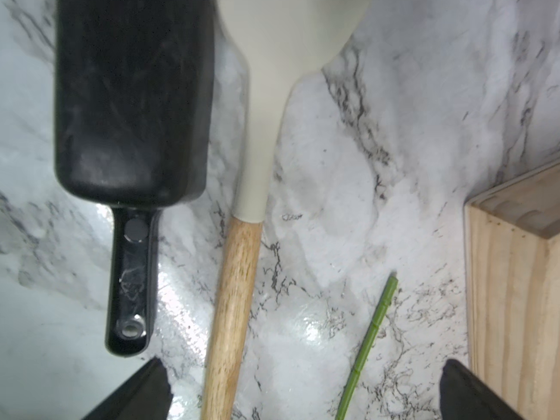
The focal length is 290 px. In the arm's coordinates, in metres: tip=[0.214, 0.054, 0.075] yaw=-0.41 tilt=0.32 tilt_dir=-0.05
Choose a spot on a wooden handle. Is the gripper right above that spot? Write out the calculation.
Wooden handle: pixel (241, 250)
Spot straight below the gripper: (261, 268)
Error right in the picture ~ -0.011 m
Error up in the picture ~ 0.019 m
Picture right, in the arm's axes = (cos(yaw), sin(yaw)) = (cos(-0.41), sin(-0.41)) = (0.917, -0.399)
Picture up, in the arm's axes = (-sin(yaw), cos(yaw)) = (0.399, 0.917)
Move = error right * picture right + error up * picture up = -0.011 * (0.917, -0.399) + 0.019 * (0.399, 0.917) = (-0.003, 0.022) m
New position = tip + move = (0.214, 0.054) + (-0.003, 0.022) = (0.211, 0.076) m
Length of the move = sqrt((-0.003)**2 + 0.022**2) = 0.022 m
Lined up (within 0.02 m)? 0.022 >= 0.02, so no
